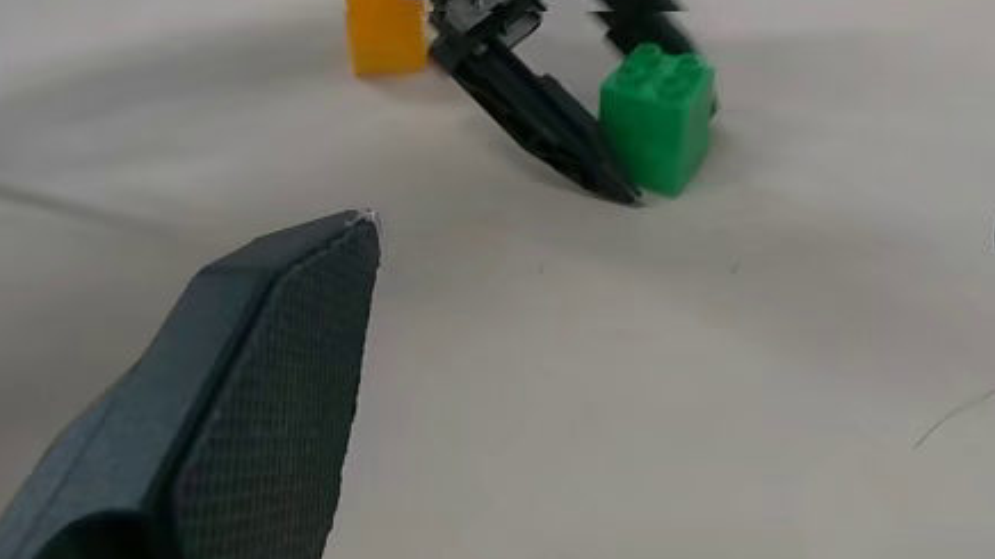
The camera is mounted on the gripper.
1. Need depth of the green cube from the camera.
~11.3 inches
2. Let's figure out how wide the green cube is.
~1.4 inches
